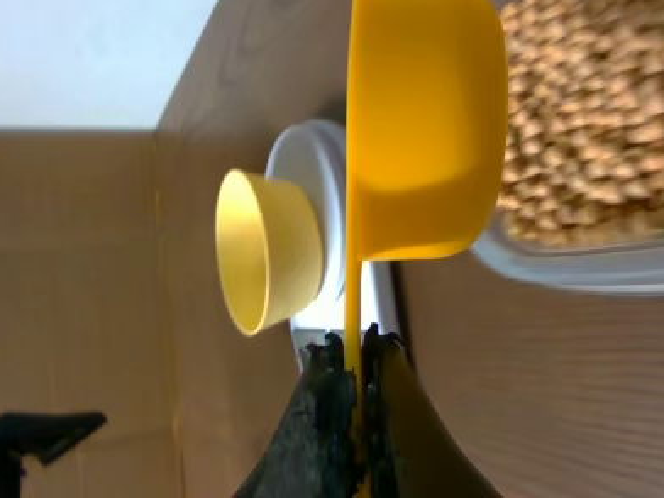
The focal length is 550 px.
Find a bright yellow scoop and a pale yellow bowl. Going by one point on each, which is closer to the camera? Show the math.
Bright yellow scoop: at (426, 114), depth ≈ 9.8 cm
Pale yellow bowl: at (268, 227), depth ≈ 35.2 cm
Comparison: 9.8 < 35.2
Closer to the camera: bright yellow scoop
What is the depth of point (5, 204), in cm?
103.0
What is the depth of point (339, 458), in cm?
6.4
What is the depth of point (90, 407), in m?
1.02
